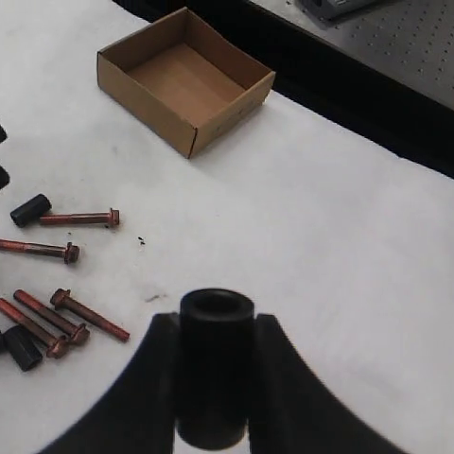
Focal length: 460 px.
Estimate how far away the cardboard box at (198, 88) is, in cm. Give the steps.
True size ≈ 16.0 cm
Opposite edges: (130, 34), (239, 122)
Apparent size = √((239 - 130)² + (122 - 34)²) = 140 px
Depth = focal length · true size / apparent size = 460 · 16.0 / 140 = 52.6 cm
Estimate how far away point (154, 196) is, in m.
0.485
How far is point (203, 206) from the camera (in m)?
0.494
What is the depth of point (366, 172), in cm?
57.8
